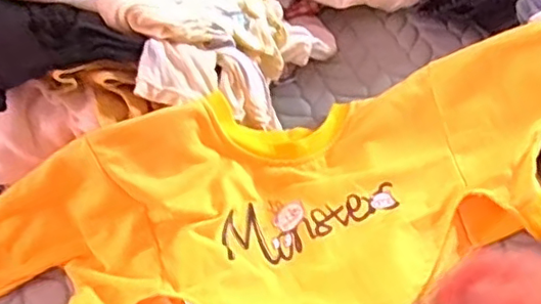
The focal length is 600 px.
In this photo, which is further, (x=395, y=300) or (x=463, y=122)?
(x=463, y=122)

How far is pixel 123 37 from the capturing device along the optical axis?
1.651ft

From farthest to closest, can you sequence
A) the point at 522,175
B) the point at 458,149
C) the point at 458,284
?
the point at 458,149, the point at 522,175, the point at 458,284

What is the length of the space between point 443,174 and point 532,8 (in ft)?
0.663

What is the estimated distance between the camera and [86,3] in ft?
1.857

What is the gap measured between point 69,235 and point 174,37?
190mm

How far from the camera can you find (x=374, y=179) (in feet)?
1.700

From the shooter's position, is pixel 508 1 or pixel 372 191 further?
pixel 508 1

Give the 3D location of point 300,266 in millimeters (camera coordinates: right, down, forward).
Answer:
(24, 92, 479)

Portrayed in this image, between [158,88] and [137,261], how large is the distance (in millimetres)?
139

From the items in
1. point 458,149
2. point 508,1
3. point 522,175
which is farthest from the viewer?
point 508,1

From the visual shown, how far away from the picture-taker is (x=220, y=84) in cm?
54.1

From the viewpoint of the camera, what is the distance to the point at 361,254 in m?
0.462

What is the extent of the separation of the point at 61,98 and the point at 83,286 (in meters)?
0.151

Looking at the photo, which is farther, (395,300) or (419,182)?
(419,182)

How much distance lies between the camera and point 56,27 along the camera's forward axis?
1.601ft

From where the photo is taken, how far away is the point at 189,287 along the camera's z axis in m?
0.469

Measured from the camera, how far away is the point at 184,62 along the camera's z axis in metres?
0.520

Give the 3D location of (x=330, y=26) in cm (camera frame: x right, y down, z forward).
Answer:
(7.3, -14.8, 72.6)

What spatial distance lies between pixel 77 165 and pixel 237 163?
127mm

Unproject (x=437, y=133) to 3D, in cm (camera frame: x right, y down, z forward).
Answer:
(15.1, -1.7, 53.5)

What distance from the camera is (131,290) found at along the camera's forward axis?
19.10 inches

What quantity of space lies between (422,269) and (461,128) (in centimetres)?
15.5
